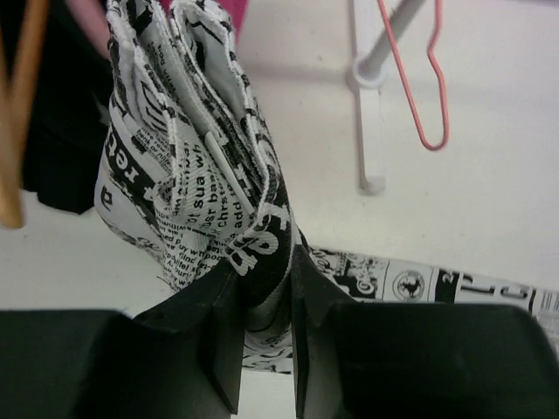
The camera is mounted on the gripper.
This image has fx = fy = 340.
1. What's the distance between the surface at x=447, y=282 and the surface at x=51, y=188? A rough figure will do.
My estimate is 55 centimeters.
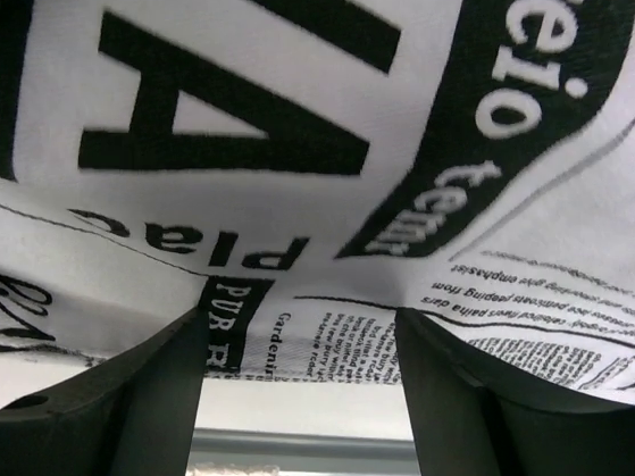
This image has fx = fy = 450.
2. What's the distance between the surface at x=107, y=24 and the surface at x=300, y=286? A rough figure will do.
My estimate is 8 centimeters.
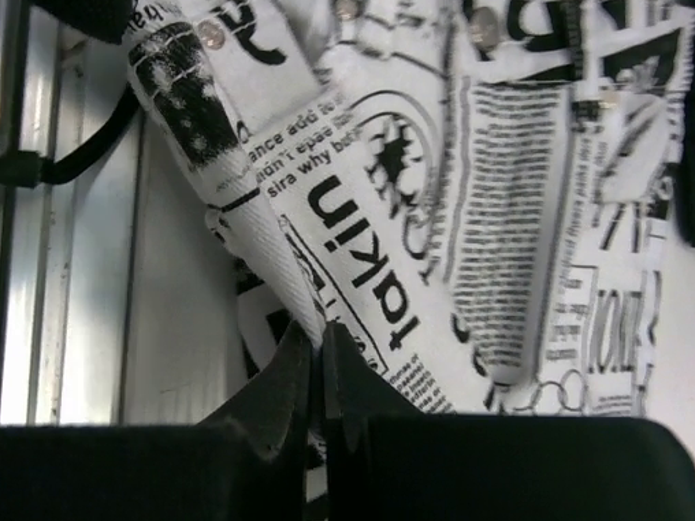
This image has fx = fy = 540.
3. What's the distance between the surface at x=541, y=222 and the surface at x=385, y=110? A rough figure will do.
My estimate is 8 centimeters.
